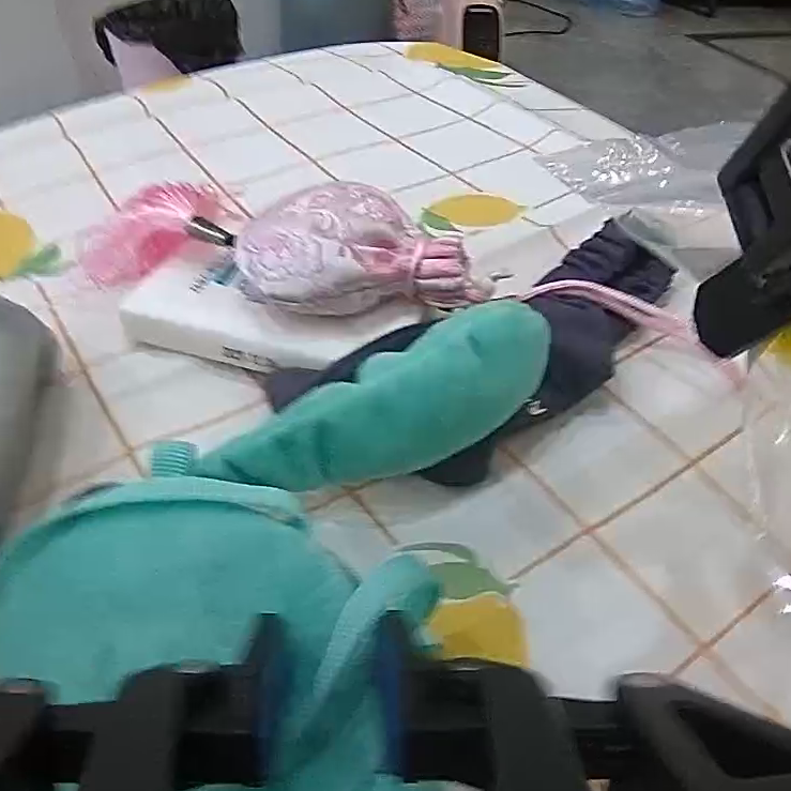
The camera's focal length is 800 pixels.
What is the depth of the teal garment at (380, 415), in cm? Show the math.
Real span ≈ 2.9 cm
Edges: (358, 373), (411, 472)
Span in pixels = √((411 - 358)² + (472 - 373)²) = 112 px
Distance = focal length · real span / span in pixels = 800 · 2.9 / 112 = 20.7 cm
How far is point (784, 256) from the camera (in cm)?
10.2
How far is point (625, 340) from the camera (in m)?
0.276
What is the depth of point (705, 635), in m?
0.193
